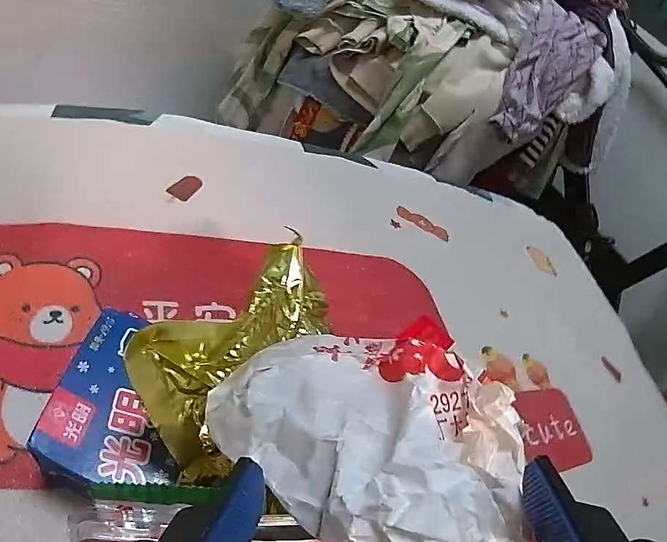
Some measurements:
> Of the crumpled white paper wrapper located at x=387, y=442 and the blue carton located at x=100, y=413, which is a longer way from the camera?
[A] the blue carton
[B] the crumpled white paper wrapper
[A] the blue carton
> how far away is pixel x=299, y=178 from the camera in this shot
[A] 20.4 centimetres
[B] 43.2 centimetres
[B] 43.2 centimetres
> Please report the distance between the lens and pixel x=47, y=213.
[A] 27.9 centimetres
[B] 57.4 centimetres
[A] 27.9 centimetres
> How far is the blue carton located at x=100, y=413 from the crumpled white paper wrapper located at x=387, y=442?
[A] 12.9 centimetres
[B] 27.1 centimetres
[A] 12.9 centimetres
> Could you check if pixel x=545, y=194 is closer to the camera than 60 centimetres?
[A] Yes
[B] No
[B] No
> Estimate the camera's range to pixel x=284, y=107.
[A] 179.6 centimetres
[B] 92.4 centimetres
[B] 92.4 centimetres
